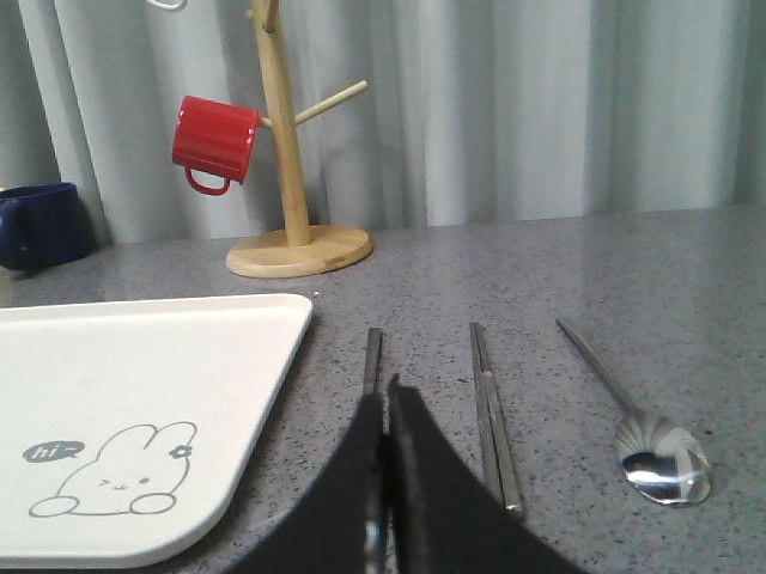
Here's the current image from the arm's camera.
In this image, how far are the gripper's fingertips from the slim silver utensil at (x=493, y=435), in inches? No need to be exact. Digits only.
7
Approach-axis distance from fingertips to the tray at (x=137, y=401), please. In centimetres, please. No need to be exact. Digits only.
20
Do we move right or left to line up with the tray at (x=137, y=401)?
left
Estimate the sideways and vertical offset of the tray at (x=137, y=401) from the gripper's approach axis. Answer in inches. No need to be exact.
6 left / 5 down
